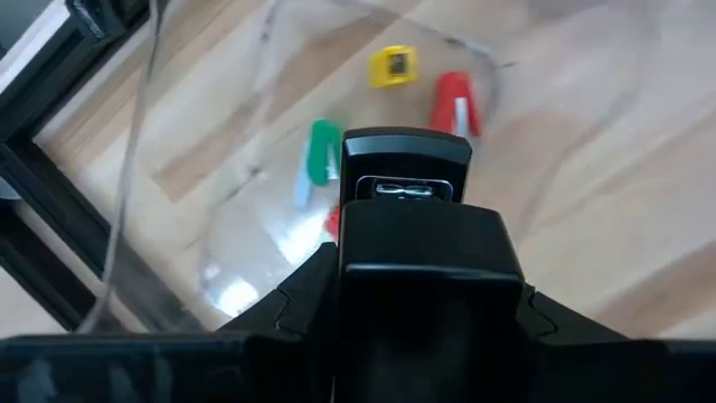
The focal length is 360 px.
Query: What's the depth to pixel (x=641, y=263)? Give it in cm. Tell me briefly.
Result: Around 23.2 centimetres.
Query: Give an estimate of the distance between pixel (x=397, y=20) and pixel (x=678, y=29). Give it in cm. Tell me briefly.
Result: About 15.4 centimetres, straight-line.
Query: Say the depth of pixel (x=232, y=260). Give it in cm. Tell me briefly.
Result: Pixel (x=232, y=260) sits about 26.0 centimetres away.
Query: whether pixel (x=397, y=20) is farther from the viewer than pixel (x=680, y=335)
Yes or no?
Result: no
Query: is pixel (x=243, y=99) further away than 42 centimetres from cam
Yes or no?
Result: no
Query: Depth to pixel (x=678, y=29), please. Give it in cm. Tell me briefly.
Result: Depth: 19.8 centimetres.
